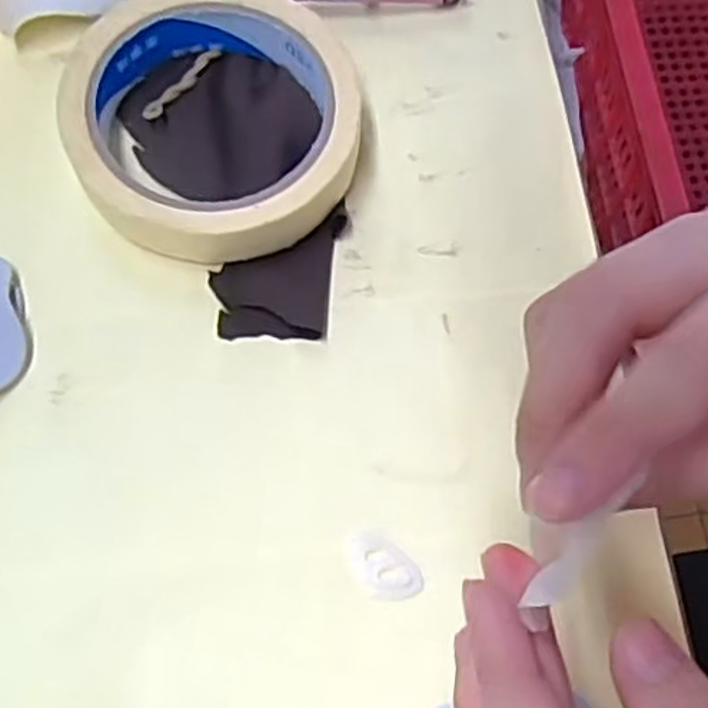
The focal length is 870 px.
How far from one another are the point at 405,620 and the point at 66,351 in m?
0.14

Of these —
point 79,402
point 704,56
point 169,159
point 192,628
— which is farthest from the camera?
point 704,56

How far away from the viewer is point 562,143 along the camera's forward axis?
32.6 centimetres

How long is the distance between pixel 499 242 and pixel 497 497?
0.09 m

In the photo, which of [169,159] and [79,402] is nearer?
[79,402]

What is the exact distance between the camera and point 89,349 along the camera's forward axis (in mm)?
285

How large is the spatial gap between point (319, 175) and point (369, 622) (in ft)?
0.47

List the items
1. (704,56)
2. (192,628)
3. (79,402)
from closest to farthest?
(192,628)
(79,402)
(704,56)

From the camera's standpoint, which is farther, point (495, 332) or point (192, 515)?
point (495, 332)

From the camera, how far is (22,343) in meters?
0.28

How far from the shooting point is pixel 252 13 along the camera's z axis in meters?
0.31

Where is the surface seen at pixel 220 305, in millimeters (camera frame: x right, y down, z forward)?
(-44, -16, 292)

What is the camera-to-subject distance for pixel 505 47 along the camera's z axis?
345 mm

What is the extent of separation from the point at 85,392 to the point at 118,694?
0.09 metres

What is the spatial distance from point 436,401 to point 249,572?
81 millimetres

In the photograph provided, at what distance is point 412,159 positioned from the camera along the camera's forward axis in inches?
12.62

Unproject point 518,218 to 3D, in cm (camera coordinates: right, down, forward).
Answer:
(5.8, -4.8, 31.2)

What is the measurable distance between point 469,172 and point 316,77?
0.207ft

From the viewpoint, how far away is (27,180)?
0.31m

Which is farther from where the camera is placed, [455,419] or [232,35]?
[232,35]

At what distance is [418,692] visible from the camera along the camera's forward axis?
245 millimetres

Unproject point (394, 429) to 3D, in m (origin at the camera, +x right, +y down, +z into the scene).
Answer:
(0.013, 0.025, 0.280)

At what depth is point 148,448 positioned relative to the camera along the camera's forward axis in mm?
272
